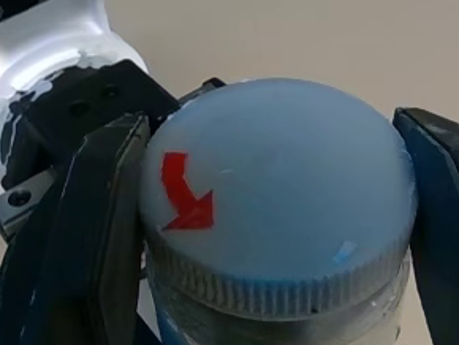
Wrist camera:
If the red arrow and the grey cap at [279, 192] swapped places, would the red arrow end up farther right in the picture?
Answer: yes
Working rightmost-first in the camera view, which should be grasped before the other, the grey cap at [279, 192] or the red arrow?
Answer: the grey cap
